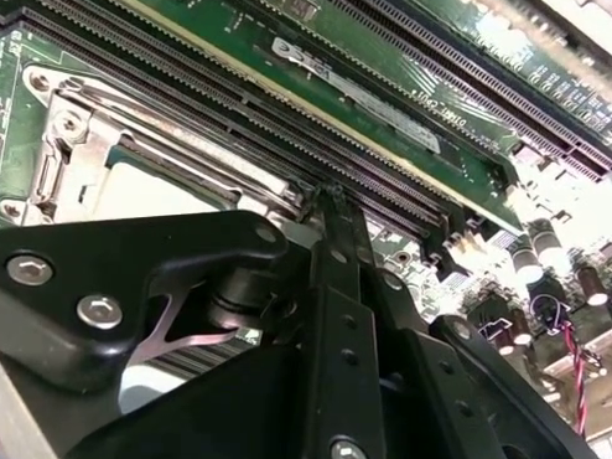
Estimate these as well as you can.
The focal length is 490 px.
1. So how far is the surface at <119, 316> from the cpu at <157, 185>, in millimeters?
About 86mm
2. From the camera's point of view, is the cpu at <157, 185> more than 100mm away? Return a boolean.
True
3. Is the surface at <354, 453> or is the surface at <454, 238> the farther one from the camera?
The surface at <454, 238>
